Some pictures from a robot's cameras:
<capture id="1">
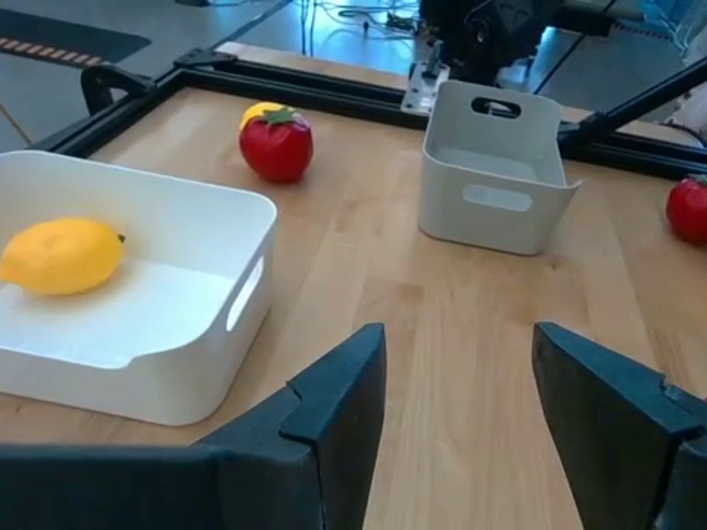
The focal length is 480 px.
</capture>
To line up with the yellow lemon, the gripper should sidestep left.
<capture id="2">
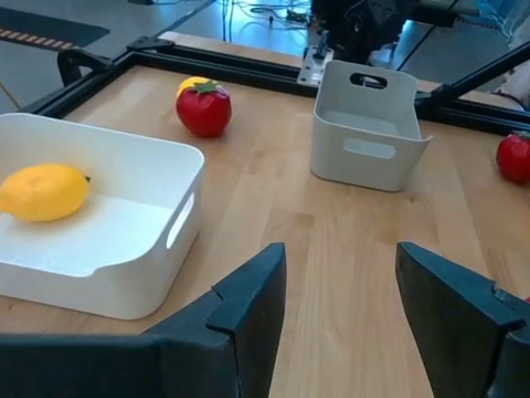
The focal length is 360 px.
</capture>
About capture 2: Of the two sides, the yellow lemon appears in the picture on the left.
